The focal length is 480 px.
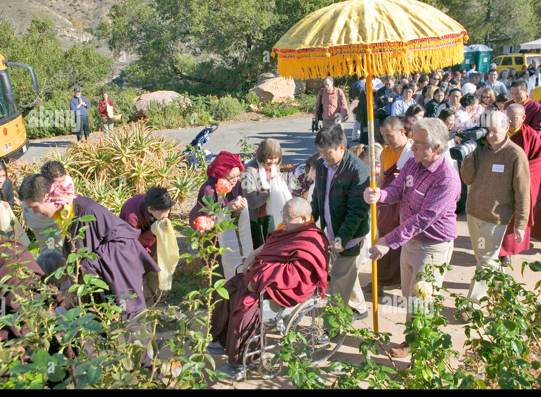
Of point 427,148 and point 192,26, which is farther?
point 192,26

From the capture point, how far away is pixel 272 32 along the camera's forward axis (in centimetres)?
2389

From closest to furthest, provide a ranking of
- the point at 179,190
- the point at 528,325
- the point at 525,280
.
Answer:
the point at 528,325 < the point at 525,280 < the point at 179,190

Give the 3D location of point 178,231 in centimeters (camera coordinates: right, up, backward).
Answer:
(-130, -47, -671)

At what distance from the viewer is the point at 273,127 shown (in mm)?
16451

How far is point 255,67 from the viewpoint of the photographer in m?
24.2

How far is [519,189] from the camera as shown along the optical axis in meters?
4.05

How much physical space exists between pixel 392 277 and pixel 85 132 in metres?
11.0

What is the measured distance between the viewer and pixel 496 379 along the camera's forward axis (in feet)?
8.98

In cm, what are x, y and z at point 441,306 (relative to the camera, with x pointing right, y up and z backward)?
(96, -61, -269)

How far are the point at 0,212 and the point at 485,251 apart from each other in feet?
14.4

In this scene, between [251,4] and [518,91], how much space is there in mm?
19799

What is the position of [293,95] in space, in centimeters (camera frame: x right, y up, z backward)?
(100, 438, -2045)

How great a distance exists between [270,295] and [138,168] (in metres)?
4.26

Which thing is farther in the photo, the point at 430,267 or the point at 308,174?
the point at 308,174

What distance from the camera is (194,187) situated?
24.7 ft

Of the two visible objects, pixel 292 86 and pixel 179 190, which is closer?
pixel 179 190

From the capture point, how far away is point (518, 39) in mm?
37978

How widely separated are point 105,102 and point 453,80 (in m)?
9.29

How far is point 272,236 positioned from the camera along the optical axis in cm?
381

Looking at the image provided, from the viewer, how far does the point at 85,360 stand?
2.16 m

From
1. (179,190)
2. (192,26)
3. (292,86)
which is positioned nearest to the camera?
(179,190)

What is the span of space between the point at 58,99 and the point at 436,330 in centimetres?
2017
